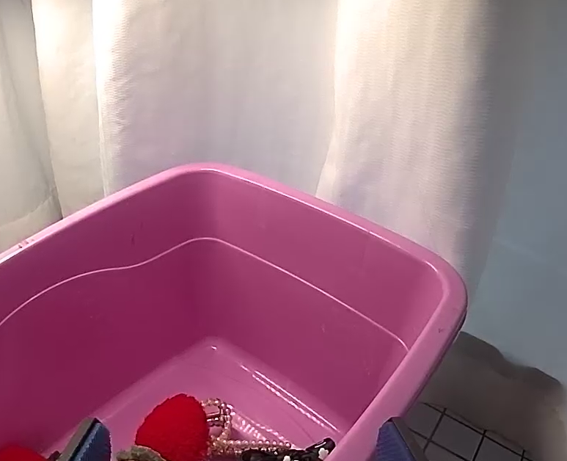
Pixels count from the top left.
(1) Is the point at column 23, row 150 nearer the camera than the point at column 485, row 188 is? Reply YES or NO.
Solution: NO.
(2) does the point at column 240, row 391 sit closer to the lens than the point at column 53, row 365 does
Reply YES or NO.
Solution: NO.
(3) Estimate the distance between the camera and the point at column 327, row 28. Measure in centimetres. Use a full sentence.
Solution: In camera coordinates, the point at column 327, row 28 has a depth of 32.5 centimetres.
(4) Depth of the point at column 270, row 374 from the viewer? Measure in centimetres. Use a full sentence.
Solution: The distance between the camera and the point at column 270, row 374 comes out to 40.9 centimetres.
